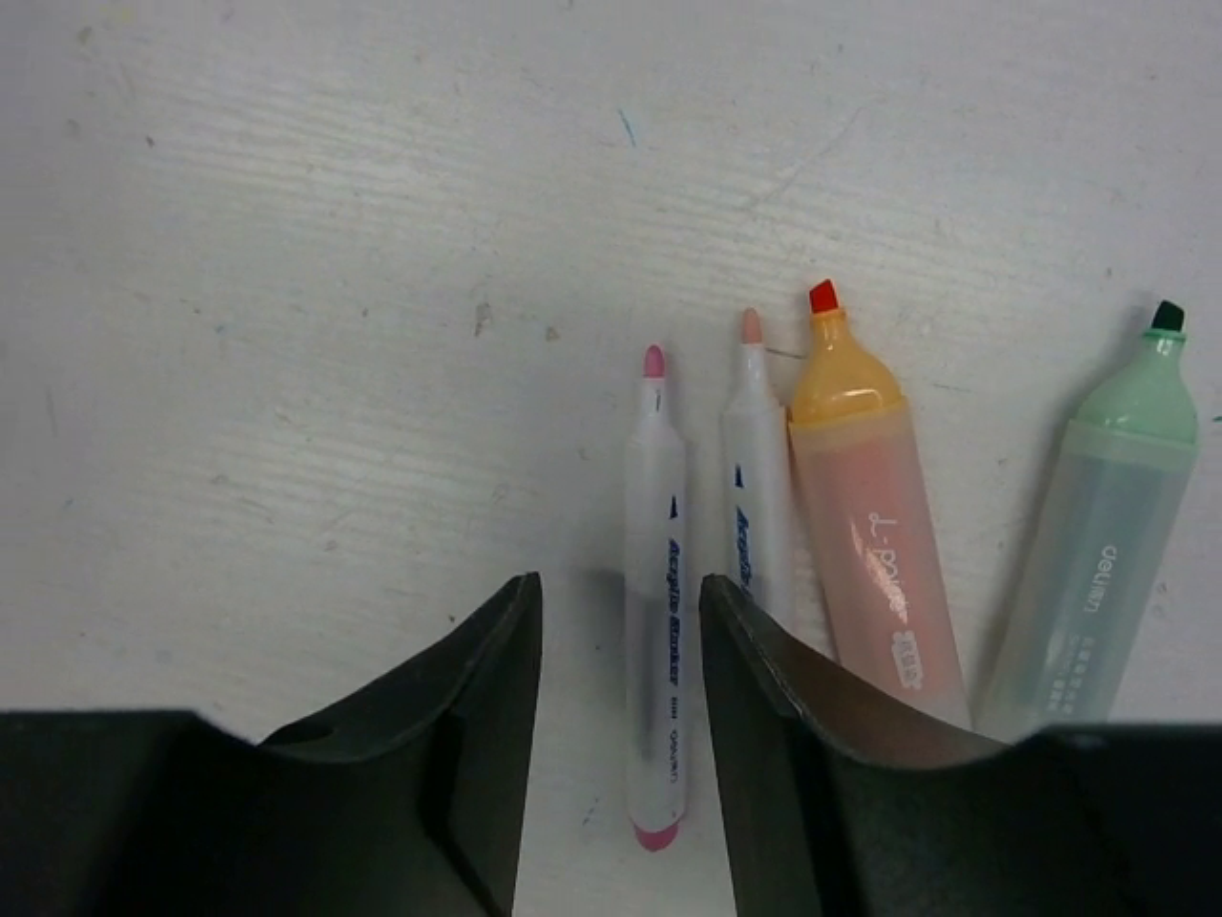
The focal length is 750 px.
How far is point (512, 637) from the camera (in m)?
0.109
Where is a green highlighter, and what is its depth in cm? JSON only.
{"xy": [1127, 457], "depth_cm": 14.3}
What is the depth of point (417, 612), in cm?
17.2
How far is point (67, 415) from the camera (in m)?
0.169
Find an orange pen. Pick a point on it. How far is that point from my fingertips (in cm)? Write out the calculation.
Where the fingertips would meet: at (619, 560), depth ≈ 14.9 cm
Orange pen: at (850, 421), depth ≈ 14.6 cm
Ahead = object depth − fingertip depth = 14.6 − 14.9 = -0.3 cm
Right of the fingertips ≈ 4.5 cm
Down from the fingertips ≈ -2.7 cm
Distance = √(ahead² + right² + down²) = √((-0.3)² + 4.5² + (-2.7)²) = 5.3 cm
